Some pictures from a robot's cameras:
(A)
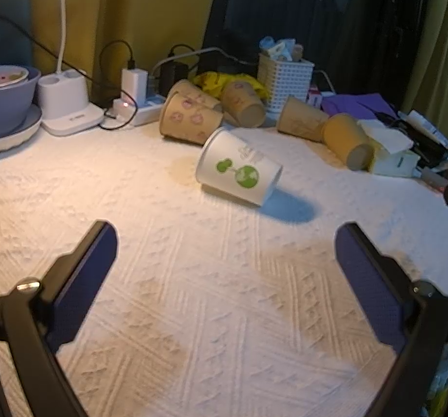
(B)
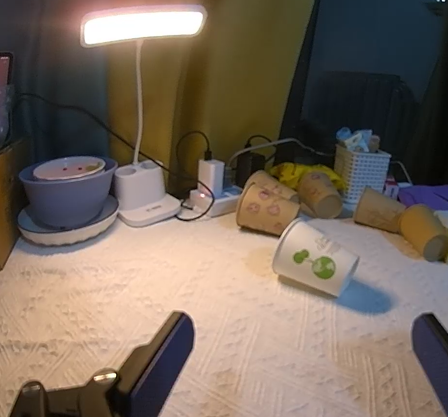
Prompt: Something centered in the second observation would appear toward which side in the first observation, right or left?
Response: Left

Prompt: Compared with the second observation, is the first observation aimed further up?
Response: No

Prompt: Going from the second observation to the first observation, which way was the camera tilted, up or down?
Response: Down

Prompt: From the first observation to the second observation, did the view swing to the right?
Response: No

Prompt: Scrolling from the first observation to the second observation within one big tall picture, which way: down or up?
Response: Up

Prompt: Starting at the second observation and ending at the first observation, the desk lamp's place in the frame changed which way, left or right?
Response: Left

